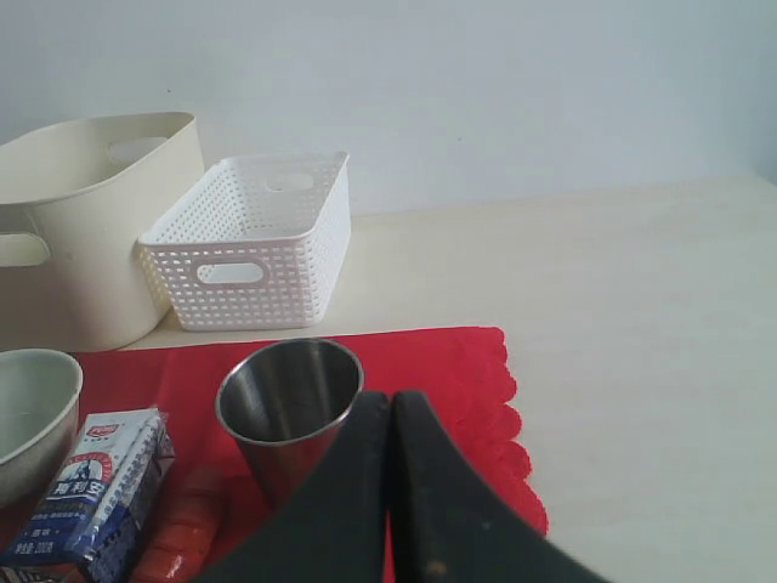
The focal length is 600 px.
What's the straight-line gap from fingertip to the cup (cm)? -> 25.2
